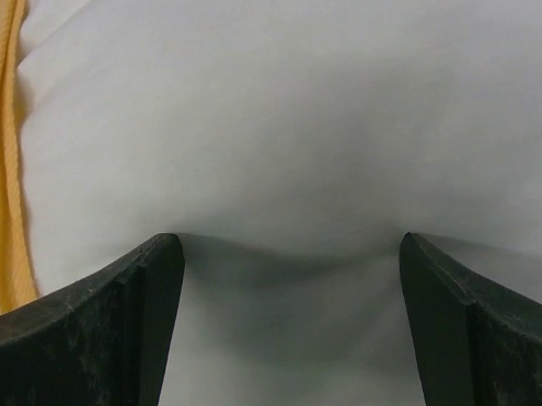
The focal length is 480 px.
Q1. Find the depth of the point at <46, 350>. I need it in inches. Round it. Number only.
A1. 3

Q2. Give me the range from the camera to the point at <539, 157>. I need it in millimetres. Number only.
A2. 131

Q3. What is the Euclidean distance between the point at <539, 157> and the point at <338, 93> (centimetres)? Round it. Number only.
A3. 6

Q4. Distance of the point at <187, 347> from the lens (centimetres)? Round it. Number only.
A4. 16

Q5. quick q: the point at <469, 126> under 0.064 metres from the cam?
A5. Nope.

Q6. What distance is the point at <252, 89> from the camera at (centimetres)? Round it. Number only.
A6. 15

